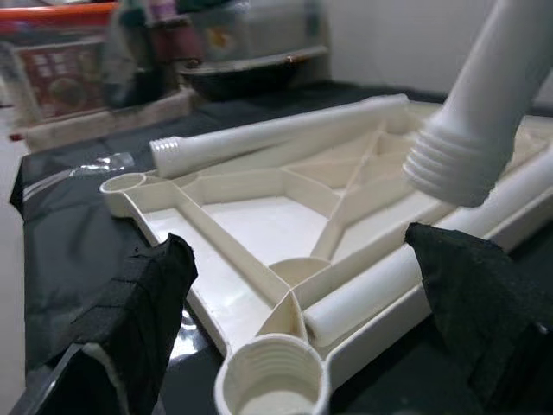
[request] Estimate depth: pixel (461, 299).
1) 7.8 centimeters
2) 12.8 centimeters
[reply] 1
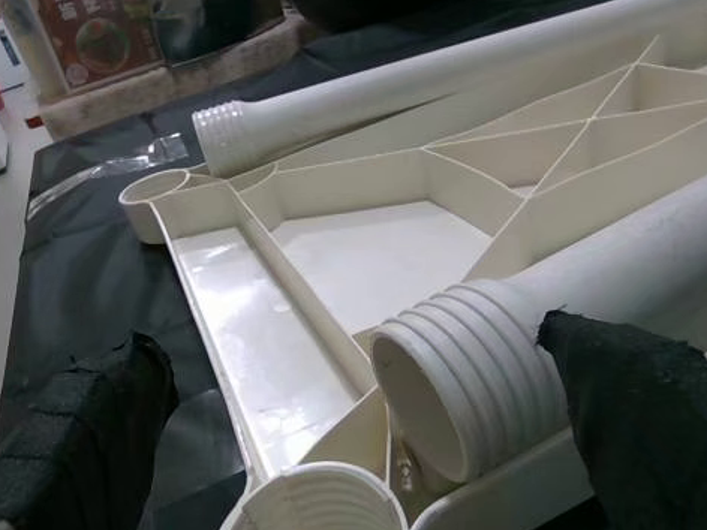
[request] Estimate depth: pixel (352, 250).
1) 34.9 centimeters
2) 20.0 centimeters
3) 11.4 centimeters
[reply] 1
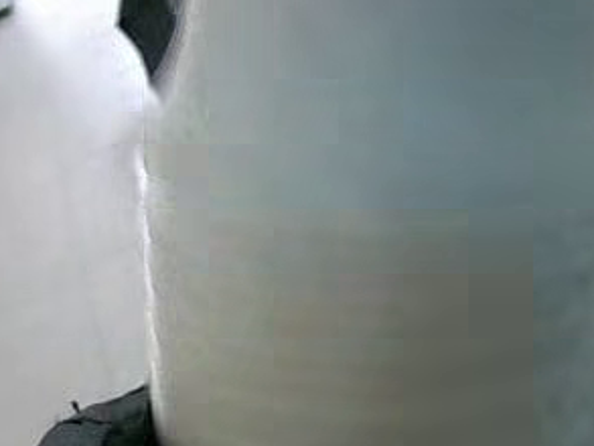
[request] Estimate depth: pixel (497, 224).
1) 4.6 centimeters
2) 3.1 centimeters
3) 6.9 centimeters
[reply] 3
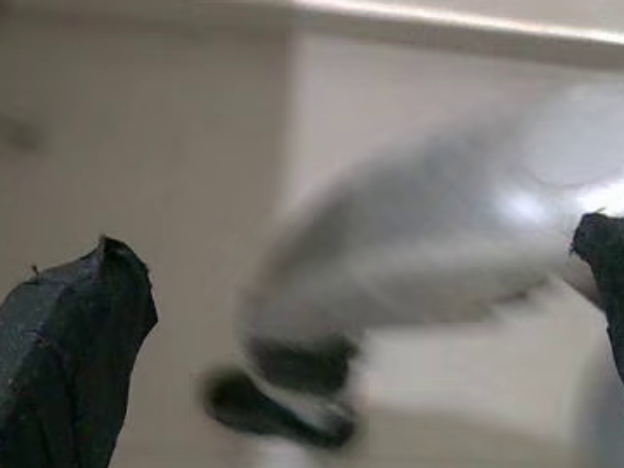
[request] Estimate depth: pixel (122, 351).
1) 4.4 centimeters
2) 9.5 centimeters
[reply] 2
